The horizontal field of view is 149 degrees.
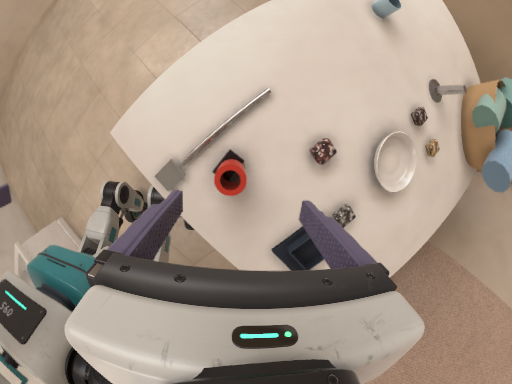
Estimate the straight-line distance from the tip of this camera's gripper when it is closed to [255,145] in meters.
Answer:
0.13

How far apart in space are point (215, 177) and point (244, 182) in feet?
0.13

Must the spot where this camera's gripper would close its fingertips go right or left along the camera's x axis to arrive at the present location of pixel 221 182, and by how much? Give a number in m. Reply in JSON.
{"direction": "left", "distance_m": 0.034}

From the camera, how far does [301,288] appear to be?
0.07 m

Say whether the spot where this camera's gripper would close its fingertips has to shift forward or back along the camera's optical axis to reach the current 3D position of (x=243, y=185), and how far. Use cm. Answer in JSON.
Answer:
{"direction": "forward", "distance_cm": 5.6}

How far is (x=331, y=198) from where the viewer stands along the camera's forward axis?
345 millimetres

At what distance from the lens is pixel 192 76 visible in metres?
0.26

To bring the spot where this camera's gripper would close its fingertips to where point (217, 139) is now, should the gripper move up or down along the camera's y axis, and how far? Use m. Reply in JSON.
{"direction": "up", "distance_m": 0.097}

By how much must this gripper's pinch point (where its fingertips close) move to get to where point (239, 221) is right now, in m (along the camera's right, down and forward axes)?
(-0.015, 0.037, 0.134)

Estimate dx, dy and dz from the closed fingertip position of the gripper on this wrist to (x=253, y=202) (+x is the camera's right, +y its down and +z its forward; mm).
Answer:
(10, 3, 126)

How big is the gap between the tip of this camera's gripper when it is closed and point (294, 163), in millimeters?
150

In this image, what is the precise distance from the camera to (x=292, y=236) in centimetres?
35.1

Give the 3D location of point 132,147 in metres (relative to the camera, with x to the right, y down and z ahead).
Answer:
(-0.212, -0.076, 0.284)

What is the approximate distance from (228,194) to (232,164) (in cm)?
4.2

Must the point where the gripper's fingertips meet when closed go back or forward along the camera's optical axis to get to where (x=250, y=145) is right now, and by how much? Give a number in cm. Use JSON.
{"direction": "forward", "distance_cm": 9.7}

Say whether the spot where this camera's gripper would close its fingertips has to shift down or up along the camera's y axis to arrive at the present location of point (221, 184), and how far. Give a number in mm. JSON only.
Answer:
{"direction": "up", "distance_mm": 25}

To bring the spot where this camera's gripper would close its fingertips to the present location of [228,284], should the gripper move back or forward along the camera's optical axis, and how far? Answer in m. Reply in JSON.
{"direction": "back", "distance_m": 0.141}

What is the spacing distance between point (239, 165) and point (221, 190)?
0.04m

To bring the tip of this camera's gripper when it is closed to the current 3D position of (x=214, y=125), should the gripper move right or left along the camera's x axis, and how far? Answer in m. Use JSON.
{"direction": "left", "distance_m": 0.050}

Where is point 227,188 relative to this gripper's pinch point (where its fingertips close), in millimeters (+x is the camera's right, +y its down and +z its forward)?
(-25, -20, 63)
